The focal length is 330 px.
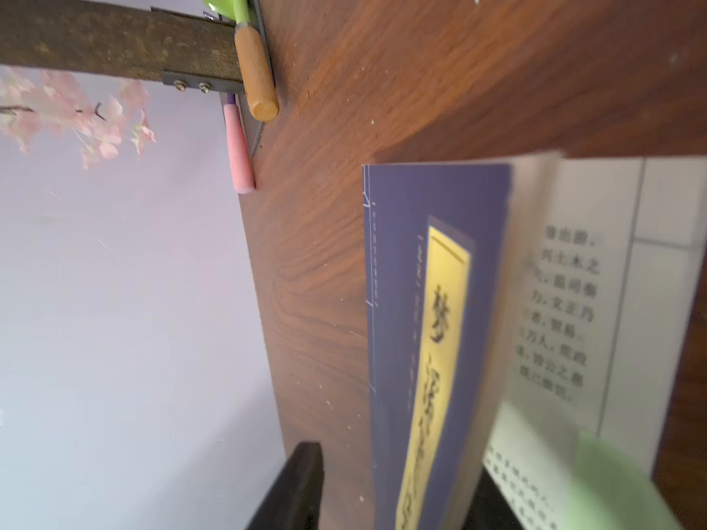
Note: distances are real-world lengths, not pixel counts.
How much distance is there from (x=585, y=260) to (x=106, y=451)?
0.643 metres

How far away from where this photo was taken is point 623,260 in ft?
0.244

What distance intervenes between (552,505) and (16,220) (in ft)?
2.084

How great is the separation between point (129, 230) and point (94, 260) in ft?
0.190

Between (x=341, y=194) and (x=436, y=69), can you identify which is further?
(x=341, y=194)

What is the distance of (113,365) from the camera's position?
504 mm

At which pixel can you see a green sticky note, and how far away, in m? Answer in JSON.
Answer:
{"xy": [602, 492], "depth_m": 0.086}

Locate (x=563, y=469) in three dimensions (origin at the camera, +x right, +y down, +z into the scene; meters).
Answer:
(0.061, 0.056, 0.095)

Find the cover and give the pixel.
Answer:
(423,271)

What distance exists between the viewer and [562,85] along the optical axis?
0.083m

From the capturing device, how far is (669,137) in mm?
65

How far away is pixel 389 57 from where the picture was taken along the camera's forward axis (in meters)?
0.144

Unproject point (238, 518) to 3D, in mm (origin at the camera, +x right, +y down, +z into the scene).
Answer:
(-195, 405, 578)

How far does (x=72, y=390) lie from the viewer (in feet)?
1.589

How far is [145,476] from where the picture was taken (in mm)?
521

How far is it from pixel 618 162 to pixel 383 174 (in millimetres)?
98

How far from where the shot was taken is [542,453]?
0.100 metres

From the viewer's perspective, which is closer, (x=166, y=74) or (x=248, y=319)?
(x=166, y=74)
